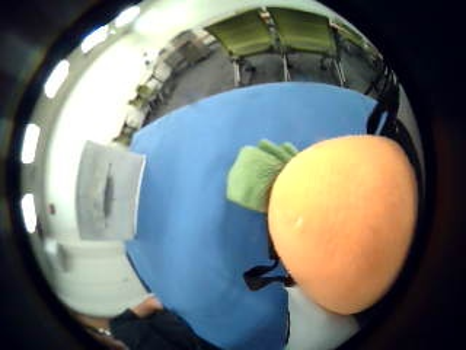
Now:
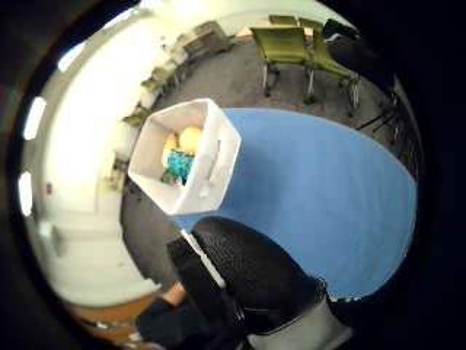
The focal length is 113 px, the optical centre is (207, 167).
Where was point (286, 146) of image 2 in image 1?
[177, 163]
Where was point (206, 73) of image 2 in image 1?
[187, 84]
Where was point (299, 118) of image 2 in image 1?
[201, 111]
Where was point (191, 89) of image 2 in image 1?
[176, 100]
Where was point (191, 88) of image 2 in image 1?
[176, 98]
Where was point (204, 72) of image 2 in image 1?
[185, 83]
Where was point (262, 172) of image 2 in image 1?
[155, 202]
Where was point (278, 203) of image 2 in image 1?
[167, 246]
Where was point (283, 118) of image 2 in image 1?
[183, 120]
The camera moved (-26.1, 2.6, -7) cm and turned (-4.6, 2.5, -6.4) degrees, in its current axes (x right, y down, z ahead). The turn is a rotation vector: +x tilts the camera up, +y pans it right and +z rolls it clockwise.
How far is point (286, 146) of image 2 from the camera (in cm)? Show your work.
In image 1: (177, 163)
Lens distortion: too large to triangulate
Estimated depth ≈ 25.2 cm
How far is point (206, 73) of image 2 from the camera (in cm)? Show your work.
In image 1: (187, 84)
Lens distortion: too large to triangulate
Estimated depth ≈ 180.0 cm
